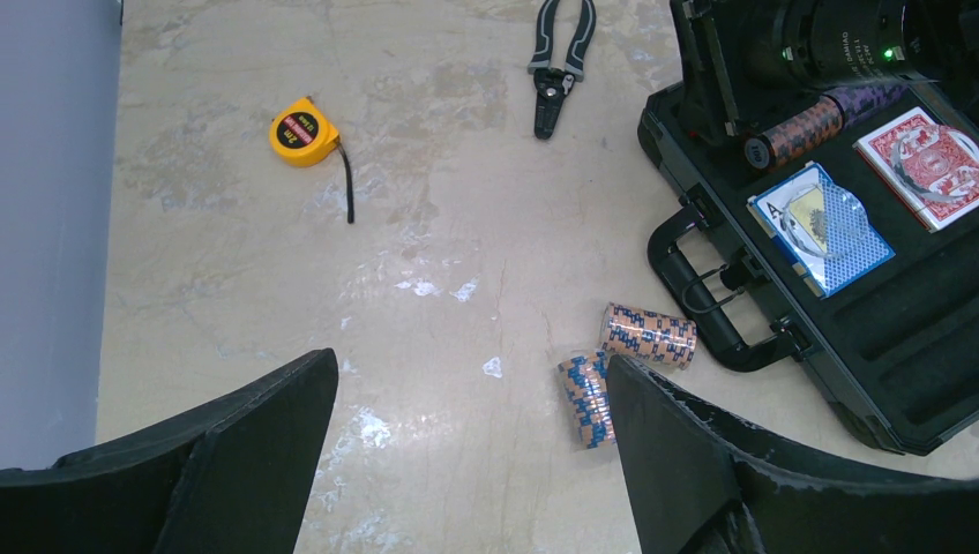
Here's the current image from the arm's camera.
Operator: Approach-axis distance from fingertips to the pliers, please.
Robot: Around 387 mm
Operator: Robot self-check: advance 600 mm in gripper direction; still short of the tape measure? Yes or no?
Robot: No
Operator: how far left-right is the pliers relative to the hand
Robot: Right: 62 mm
